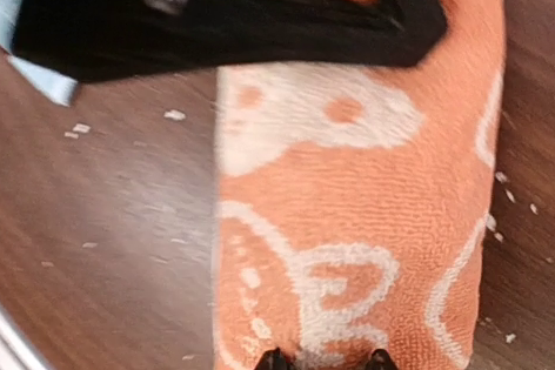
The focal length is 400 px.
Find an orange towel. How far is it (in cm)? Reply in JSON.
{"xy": [356, 170], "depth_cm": 8.8}
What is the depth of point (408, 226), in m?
0.088
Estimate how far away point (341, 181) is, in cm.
8.8
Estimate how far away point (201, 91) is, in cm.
14.5
